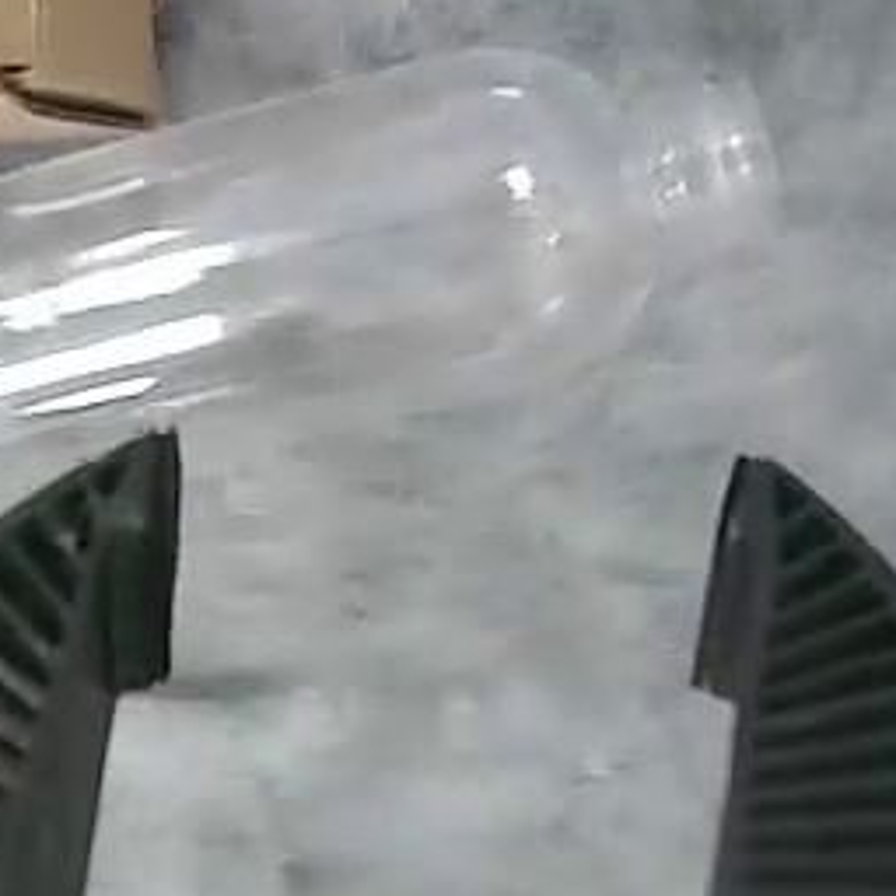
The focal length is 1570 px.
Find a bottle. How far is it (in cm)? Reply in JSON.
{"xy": [425, 236], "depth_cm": 22.0}
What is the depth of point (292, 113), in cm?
22.4
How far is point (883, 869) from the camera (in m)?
0.087
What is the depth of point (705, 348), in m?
0.212
